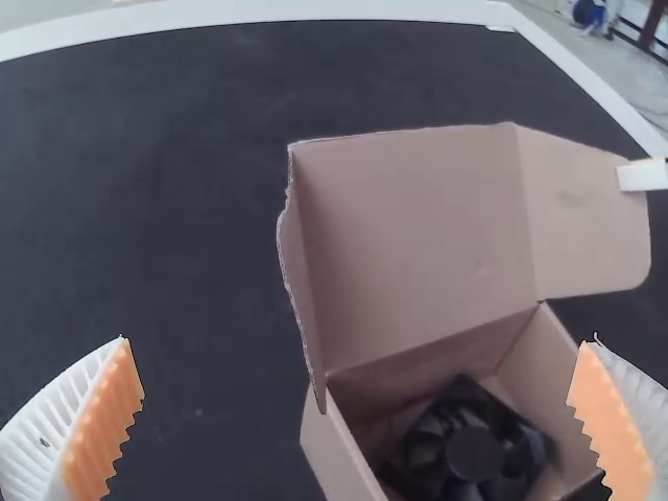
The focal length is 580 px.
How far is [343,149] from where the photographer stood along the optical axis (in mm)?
309

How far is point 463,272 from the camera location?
0.353 meters

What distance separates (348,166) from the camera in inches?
12.25

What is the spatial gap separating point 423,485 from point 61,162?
0.473m

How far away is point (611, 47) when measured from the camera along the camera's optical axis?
3528 millimetres

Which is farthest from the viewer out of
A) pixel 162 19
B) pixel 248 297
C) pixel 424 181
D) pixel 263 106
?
pixel 162 19

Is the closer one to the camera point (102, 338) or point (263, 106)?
point (102, 338)

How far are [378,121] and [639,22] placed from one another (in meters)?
3.985

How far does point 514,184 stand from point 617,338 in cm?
23.6

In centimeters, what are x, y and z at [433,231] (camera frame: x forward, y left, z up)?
(34.1, -4.4, 1.8)

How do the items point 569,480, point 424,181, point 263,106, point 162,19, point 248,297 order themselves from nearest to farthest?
point 424,181 → point 569,480 → point 248,297 → point 263,106 → point 162,19

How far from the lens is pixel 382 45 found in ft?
2.786

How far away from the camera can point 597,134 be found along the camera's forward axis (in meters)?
0.797

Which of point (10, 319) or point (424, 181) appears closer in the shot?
point (424, 181)

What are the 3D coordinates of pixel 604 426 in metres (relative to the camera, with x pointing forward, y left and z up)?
(0.105, -0.051, -0.034)

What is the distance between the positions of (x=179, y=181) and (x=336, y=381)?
30.9 centimetres

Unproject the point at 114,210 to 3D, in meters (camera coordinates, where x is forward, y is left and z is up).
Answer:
(0.495, 0.230, 0.048)

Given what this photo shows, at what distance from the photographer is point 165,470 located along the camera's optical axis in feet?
1.117

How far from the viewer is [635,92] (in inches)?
117.79

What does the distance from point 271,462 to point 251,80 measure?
0.502 metres

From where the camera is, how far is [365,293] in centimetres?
32.2

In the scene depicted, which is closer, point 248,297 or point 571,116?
point 248,297

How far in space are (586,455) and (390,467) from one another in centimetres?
14.0
